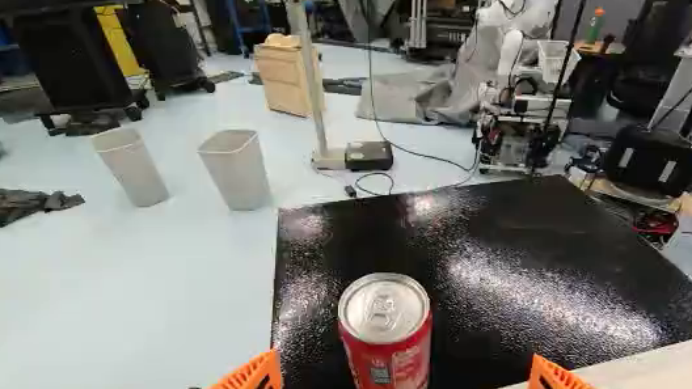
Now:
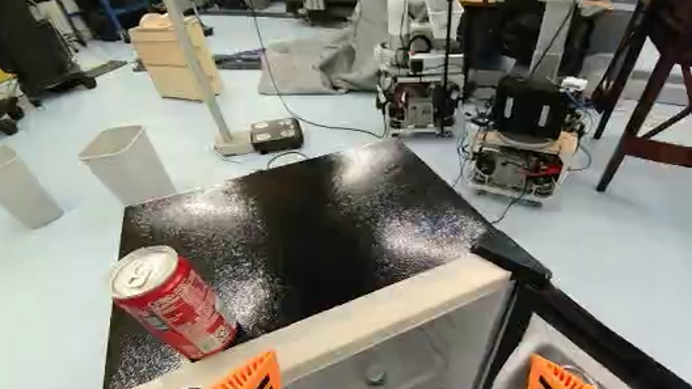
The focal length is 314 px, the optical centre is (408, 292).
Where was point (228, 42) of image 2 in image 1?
[334, 68]
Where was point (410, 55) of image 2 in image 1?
[516, 96]
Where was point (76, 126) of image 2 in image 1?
[193, 123]
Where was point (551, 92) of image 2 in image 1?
[681, 148]
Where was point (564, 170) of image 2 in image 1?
[678, 232]
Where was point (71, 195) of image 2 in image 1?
[178, 182]
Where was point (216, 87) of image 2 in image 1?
[322, 106]
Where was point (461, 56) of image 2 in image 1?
[569, 102]
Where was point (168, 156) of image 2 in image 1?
[268, 161]
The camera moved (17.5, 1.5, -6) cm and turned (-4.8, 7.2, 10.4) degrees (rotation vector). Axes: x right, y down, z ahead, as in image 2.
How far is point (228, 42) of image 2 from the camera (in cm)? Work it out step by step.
In image 1: (334, 68)
Lens distortion: small
Without the rotation = (334, 68) rotated by (4.8, -7.2, -10.4) degrees = (237, 37)
Shift in x = 237 - 228 = 9 px, too small to triangulate
Estimated depth ≈ 427.9 cm
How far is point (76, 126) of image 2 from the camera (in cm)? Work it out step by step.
In image 1: (193, 123)
Lens distortion: too large to triangulate
Estimated depth ≈ 268.9 cm
